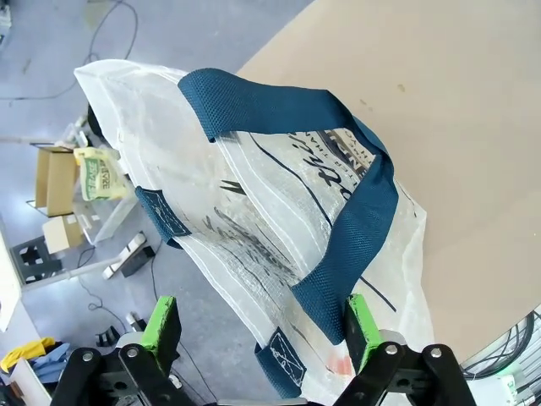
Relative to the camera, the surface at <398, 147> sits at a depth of 392 millimetres.
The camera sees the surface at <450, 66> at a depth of 345 millimetres.
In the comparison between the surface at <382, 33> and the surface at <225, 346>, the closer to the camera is the surface at <382, 33>.
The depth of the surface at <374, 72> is 388 millimetres.
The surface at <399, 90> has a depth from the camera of 380 millimetres.
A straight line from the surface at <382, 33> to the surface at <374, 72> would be 65 millimetres long.
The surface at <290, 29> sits 418 millimetres from the camera.
